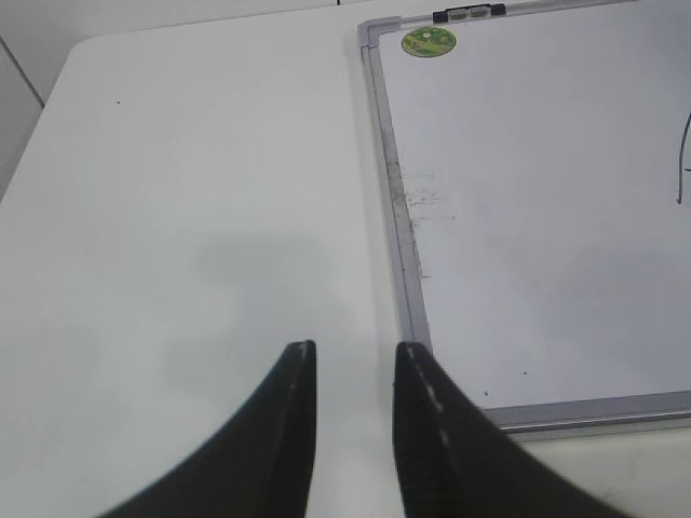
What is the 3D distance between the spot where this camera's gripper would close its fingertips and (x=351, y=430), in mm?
207

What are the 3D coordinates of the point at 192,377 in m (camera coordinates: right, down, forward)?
(-0.099, 0.088, 0.345)

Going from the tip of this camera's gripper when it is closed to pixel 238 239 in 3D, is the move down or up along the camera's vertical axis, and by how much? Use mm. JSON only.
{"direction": "up", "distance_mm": 37}

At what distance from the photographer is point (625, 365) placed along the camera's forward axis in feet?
1.035

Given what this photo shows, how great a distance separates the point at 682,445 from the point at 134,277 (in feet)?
1.212

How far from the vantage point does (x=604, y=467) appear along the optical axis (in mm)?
289

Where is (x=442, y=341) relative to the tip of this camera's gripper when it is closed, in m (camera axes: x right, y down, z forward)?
(0.058, 0.028, 0.216)

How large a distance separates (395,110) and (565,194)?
0.551 ft

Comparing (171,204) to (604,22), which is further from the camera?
(604,22)

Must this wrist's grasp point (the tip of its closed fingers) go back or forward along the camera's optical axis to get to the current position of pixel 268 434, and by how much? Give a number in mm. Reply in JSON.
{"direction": "back", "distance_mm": 40}

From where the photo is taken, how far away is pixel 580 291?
349mm

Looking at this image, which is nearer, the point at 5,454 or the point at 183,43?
the point at 5,454

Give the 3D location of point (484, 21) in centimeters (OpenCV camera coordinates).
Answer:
(14.6, -23.1, 56.2)

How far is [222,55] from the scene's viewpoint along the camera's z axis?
583mm

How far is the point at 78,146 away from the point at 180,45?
17.6 centimetres

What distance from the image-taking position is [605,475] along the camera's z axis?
0.940 ft

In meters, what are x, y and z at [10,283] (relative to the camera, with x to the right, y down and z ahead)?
(-0.256, 0.032, 0.410)

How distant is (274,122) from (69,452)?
0.315 meters

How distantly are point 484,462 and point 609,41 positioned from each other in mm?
550

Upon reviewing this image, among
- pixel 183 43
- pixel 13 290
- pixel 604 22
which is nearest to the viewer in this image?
pixel 13 290

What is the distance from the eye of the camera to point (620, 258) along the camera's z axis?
36.2 centimetres

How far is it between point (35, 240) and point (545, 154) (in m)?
0.419

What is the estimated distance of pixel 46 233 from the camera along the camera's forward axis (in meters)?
0.440

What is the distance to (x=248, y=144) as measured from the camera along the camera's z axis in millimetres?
485

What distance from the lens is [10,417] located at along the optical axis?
1.116 ft

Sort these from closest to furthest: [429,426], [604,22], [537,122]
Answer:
[429,426]
[537,122]
[604,22]

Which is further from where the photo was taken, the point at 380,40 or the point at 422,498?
the point at 380,40
